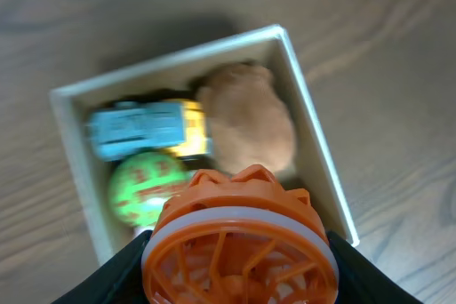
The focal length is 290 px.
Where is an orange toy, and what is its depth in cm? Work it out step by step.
Position in the image: (236, 251)
Opposite edges: (153, 234), (324, 234)
Apparent size = 324 - 153 = 171 px
Real size ≈ 4.4 cm
Distance = focal length · real size / apparent size = 290 · 4.4 / 171 = 7.5 cm
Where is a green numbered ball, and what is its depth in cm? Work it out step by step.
Position in the image: (149, 178)
Opposite edges: (118, 217), (168, 155)
Apparent size = √((168 - 118)² + (217 - 155)²) = 80 px
Real size ≈ 6.4 cm
Distance = focal length · real size / apparent size = 290 · 6.4 / 80 = 23.2 cm
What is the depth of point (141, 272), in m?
0.08
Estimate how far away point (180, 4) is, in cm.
33.7
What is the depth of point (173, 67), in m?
0.24
